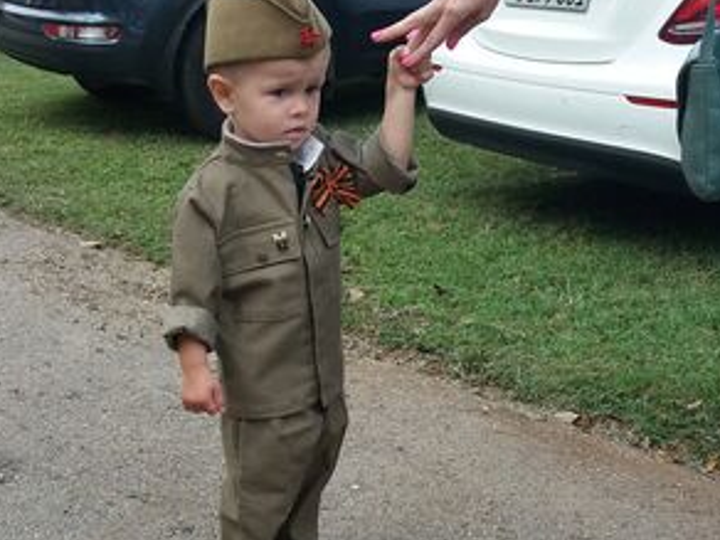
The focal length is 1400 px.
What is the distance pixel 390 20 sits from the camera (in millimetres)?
7330

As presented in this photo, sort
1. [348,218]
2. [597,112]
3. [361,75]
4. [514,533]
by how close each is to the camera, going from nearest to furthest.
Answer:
[514,533]
[597,112]
[348,218]
[361,75]

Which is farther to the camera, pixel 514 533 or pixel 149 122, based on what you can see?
pixel 149 122

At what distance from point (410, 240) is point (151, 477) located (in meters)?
2.02

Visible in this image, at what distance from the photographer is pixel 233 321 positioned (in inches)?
95.5

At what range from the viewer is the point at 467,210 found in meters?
5.57

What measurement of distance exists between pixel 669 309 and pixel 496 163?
2.22 m

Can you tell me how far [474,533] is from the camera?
307 cm

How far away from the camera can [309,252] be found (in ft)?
7.93

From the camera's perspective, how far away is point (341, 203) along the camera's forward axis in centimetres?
251

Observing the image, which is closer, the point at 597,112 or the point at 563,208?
the point at 597,112

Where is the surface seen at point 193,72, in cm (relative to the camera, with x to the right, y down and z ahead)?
(-83, -99, 703)

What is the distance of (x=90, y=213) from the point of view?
5744mm

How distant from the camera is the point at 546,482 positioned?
10.8 ft

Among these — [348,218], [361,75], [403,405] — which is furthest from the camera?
[361,75]

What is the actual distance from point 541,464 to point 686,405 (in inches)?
18.5

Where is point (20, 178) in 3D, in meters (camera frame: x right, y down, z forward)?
(-1.55, -0.42, 6.41)

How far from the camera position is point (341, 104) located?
8319 millimetres

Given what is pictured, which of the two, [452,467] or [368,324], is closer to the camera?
[452,467]

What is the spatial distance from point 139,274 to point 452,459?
1.96 metres

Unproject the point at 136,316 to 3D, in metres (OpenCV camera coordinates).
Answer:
(-0.73, 0.15, 4.58)

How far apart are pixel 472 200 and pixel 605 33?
4.13 ft

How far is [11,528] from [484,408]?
130 cm
